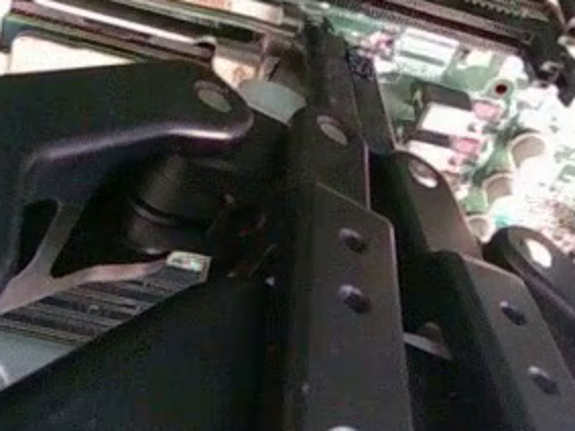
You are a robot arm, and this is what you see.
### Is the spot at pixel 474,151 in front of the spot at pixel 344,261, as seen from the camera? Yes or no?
no

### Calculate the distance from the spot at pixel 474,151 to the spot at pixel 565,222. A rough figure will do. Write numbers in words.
thirty-three millimetres

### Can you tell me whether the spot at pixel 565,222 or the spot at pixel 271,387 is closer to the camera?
the spot at pixel 271,387

